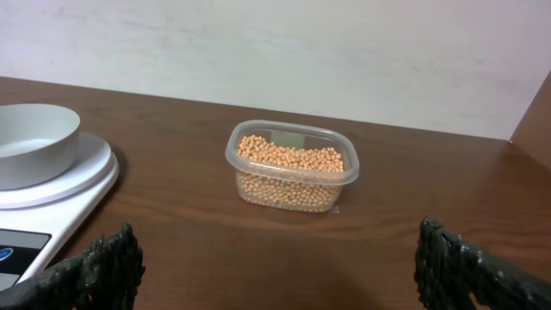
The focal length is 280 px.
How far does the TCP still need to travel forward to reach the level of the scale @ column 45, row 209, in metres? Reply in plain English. Around 0.155 meters to go.
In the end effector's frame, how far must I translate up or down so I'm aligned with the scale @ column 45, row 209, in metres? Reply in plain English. Move the gripper 0.095 meters down.
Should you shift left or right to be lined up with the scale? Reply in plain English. From what I can see, left.
